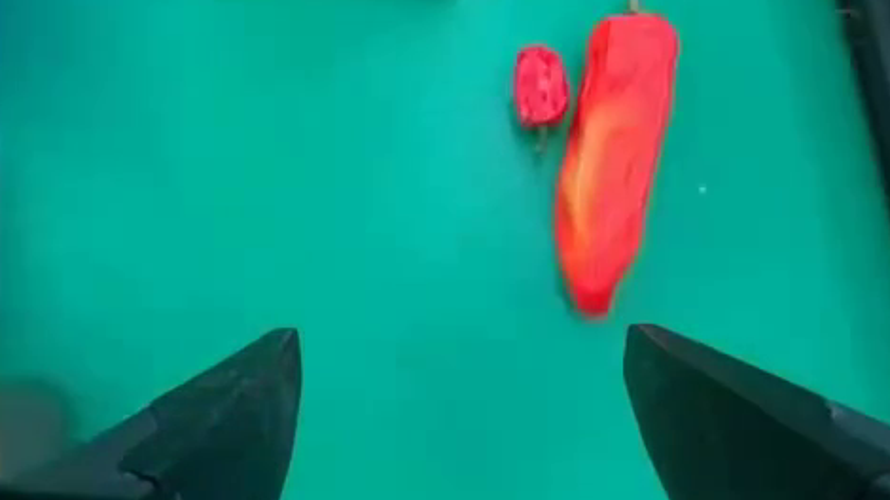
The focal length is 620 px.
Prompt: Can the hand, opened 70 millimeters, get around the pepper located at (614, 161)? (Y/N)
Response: Y

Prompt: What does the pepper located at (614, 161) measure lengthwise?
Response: about 131 millimeters

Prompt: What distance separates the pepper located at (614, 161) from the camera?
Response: about 262 millimeters

